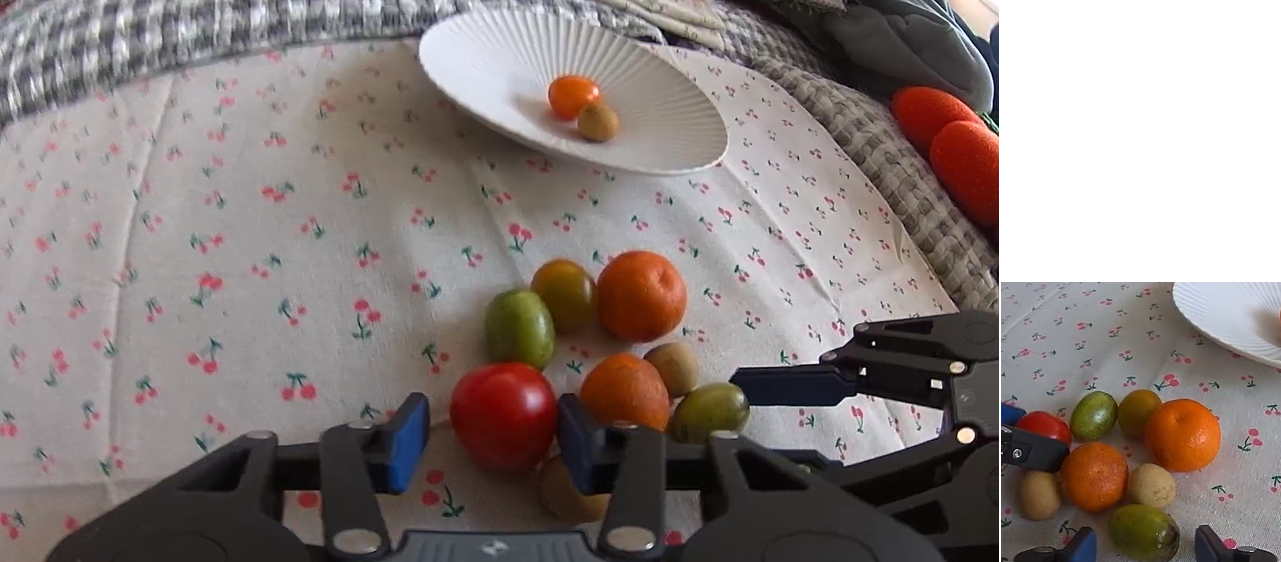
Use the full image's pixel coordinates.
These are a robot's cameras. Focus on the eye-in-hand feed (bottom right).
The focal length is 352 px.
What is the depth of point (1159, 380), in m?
0.254
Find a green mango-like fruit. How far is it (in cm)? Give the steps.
Pixel: (1144, 533)
Opposite edges: (1107, 522), (1178, 544)
Apparent size = sqrt((1178 - 1107)^2 + (544 - 522)^2) = 74 px
Actual size ≈ 3.6 cm
Depth = focal length * actual size / apparent size = 352 * 3.6 / 74 = 17.1 cm
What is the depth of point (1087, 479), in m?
0.175
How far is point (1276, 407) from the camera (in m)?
0.227
